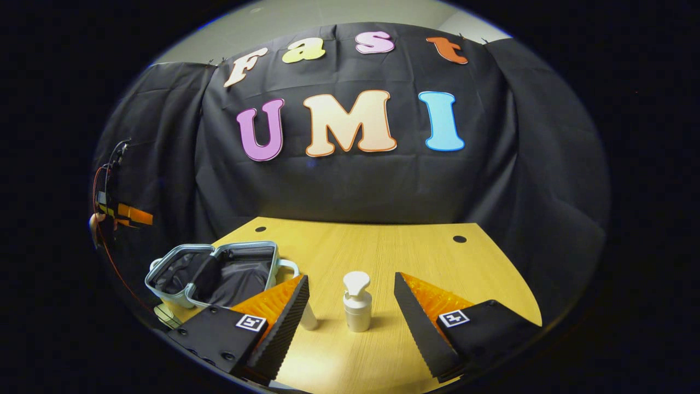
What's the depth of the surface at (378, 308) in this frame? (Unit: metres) Around 0.314 m.
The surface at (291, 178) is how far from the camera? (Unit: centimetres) Close to 71.0 cm.
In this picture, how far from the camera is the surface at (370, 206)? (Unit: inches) I'd estimate 27.7 in.
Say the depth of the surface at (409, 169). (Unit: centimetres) I'd estimate 62.8 cm.
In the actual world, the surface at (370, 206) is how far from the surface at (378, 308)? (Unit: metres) My estimate is 0.460 m.
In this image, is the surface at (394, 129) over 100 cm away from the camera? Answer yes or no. no
